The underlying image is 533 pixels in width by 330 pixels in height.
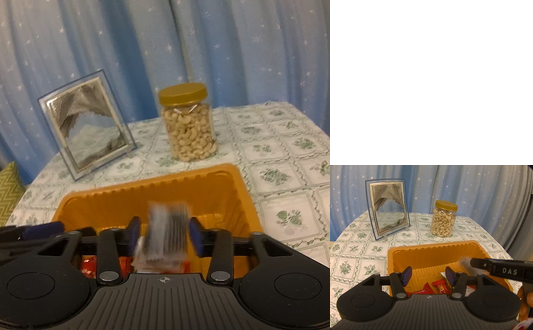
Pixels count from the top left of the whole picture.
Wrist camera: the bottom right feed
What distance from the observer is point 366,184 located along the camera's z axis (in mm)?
209

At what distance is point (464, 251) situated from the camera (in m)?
0.282

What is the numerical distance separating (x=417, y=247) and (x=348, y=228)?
0.401 m

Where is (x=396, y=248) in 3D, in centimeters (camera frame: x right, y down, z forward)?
(-7.6, 0.8, 21.4)

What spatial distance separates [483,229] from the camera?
0.537 m

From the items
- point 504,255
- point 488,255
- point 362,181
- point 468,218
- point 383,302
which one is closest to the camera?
point 383,302

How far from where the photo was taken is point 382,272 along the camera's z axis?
223mm

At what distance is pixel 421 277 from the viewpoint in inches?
9.24

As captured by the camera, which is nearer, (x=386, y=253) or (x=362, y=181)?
(x=386, y=253)

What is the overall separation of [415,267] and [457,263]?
0.134 metres

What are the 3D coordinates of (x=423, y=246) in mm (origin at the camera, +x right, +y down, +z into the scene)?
(-13, 2, 233)

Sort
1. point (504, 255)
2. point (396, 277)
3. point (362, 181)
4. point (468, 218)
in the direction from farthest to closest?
point (468, 218), point (362, 181), point (504, 255), point (396, 277)

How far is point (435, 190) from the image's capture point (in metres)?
0.539

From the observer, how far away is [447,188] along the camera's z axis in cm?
58.8

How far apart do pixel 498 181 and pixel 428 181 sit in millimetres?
662

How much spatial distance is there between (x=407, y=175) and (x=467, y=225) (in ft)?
1.651

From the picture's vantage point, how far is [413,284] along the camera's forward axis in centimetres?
21.5

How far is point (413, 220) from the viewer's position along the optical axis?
0.482m

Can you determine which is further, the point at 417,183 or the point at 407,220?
the point at 417,183

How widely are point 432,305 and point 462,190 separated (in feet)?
2.360

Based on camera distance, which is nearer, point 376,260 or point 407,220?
point 376,260

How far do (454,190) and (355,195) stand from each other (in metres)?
0.713

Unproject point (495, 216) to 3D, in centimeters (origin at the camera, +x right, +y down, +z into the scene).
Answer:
(62.2, -27.2, 70.3)
